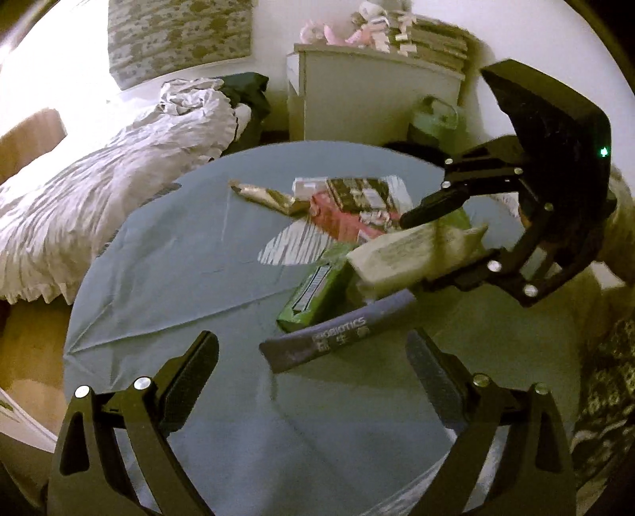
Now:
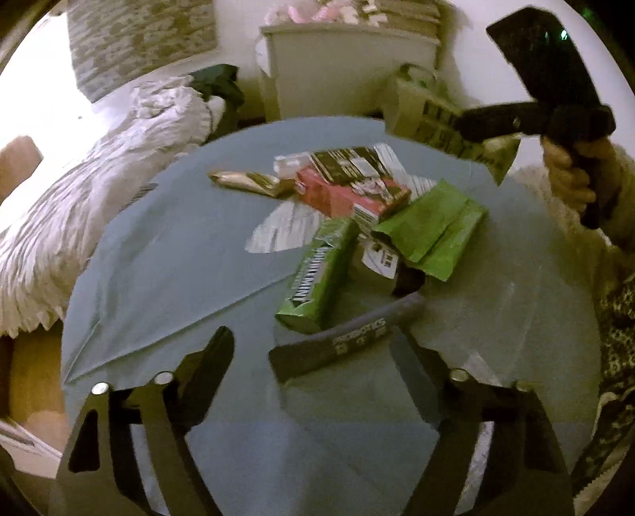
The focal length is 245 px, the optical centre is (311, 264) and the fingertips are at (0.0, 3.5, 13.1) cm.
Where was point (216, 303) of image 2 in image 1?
[224, 303]
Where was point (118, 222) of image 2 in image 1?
[139, 215]
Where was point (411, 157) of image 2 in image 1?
[419, 190]
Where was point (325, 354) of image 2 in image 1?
[309, 350]
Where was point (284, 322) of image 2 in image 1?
[282, 327]
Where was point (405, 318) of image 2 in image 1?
[387, 322]
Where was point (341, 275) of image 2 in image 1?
[339, 292]
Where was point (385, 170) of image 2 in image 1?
[392, 203]
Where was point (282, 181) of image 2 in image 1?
[298, 201]
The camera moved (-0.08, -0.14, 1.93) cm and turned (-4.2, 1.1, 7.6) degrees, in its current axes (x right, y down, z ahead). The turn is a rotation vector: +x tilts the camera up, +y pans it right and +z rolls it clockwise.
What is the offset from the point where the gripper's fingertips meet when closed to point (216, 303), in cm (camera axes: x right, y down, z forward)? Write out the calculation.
In image 1: (224, 303)
Lens distortion: small
With the camera's turn undone = (224, 303) rotated by (4.2, -1.1, -7.6) degrees = (224, 296)
Shift in x = 224 − 216 = 8 px, too small to triangulate
Depth ≈ 15.2 cm
Right of the camera ≈ -6.3 cm
Down from the camera ≈ 2.6 cm
Offset = (right, down, depth) − fingertips = (-6.3, 2.6, 15.2) − (0.0, 3.5, 13.1) = (-6.3, -0.9, 2.1) cm
Would closing now pinch that exact spot? no
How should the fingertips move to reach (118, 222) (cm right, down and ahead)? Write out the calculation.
In image 1: (139, 215)
Lens distortion: too large to triangulate
Depth ≈ 20.3 cm
Right of the camera ≈ -21.1 cm
Down from the camera ≈ -4.6 cm
Offset = (right, down, depth) − fingertips = (-21.1, -4.6, 20.3) − (0.0, 3.5, 13.1) = (-21.1, -8.1, 7.2) cm
Would closing now pinch that exact spot? no
